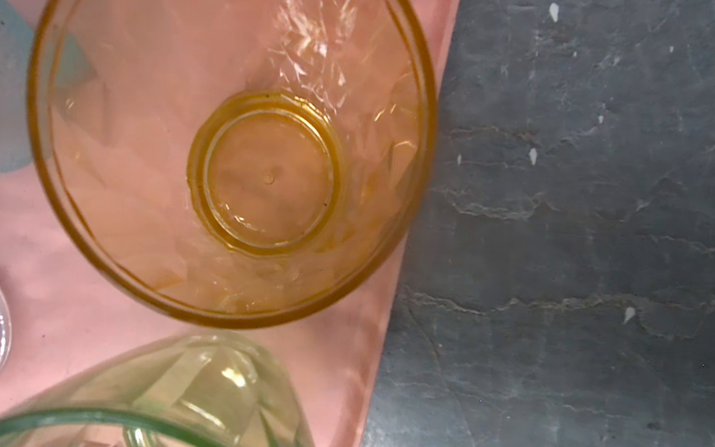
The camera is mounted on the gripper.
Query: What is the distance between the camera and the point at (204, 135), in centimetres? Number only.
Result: 17.4
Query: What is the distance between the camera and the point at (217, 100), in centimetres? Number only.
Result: 17.9
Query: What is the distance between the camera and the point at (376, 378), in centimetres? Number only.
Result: 17.3
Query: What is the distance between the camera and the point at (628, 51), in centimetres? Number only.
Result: 20.6
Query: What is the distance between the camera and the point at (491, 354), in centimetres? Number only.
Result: 19.3
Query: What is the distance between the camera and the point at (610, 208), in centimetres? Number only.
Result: 20.2
